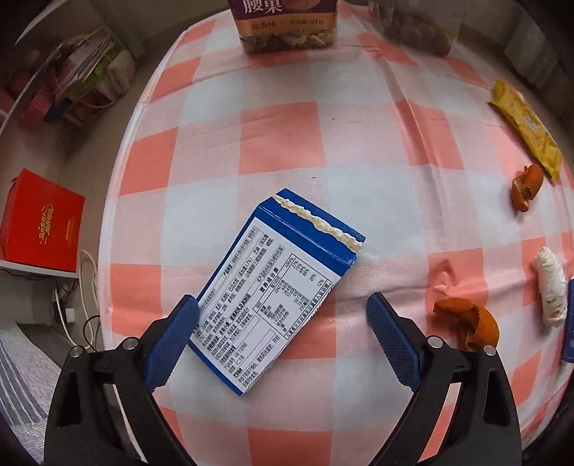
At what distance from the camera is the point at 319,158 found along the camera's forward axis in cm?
12.9

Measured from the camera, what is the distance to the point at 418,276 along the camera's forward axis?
107 mm

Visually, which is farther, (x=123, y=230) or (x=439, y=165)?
(x=123, y=230)

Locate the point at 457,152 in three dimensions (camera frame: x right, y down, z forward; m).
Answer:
(0.129, -0.062, 0.116)

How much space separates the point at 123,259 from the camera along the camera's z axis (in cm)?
13.6

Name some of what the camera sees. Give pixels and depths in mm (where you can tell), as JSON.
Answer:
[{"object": "red box", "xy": [43, 222]}, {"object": "pink checked tablecloth", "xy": [280, 143], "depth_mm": 134}]

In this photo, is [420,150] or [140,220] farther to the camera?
[140,220]

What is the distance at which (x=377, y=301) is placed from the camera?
0.099 meters

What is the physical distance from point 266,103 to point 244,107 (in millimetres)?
16

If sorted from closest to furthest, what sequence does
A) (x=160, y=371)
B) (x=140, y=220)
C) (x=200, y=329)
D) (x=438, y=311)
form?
(x=160, y=371) < (x=438, y=311) < (x=200, y=329) < (x=140, y=220)

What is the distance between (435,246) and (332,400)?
0.357 feet

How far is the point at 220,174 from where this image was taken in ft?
0.448

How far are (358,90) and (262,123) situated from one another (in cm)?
7.9

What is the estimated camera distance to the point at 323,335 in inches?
4.32

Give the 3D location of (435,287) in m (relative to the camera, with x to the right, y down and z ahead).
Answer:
(0.089, 0.029, 0.104)

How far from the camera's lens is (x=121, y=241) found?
0.459ft

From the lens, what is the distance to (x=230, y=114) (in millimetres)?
146

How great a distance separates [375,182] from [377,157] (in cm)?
1.8
